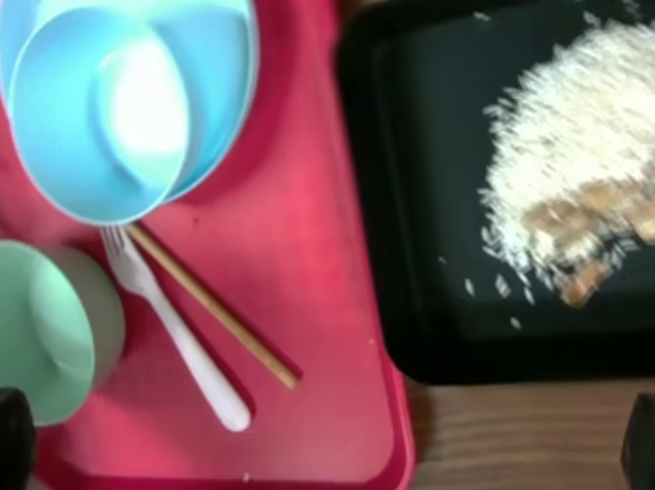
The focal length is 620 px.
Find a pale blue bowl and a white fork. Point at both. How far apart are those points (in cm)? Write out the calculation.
Pale blue bowl: pixel (99, 99), depth ≈ 38.8 cm
White fork: pixel (130, 264), depth ≈ 39.5 cm
Offset in the image plane ≈ 10.6 cm
Depth offset = 39.5 − 38.8 = 0.7 cm
Straight-line distance = √(offset in the image plane² + depth offset²) = √(10.6² + 0.7²) = 10.6 cm
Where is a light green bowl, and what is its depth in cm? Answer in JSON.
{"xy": [37, 312], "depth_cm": 43.6}
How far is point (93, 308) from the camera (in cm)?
37.4
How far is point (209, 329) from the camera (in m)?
0.388
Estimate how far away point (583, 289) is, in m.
0.303
